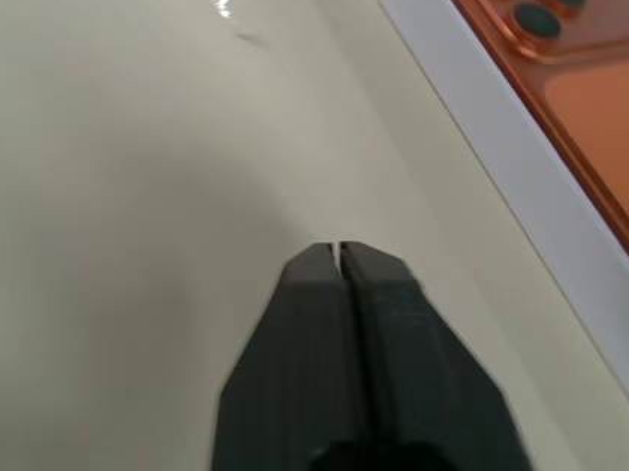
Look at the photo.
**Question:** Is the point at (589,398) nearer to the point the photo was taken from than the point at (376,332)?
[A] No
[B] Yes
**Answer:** A

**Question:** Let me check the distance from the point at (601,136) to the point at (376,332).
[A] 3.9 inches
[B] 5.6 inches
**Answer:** A

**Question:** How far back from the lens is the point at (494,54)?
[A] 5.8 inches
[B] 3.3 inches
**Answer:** A

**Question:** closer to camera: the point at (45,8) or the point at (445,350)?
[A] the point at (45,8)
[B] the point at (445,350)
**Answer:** B

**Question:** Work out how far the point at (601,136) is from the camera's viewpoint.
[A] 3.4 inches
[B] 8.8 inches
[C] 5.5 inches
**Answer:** C

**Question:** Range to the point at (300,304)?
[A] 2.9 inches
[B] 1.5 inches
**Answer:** A

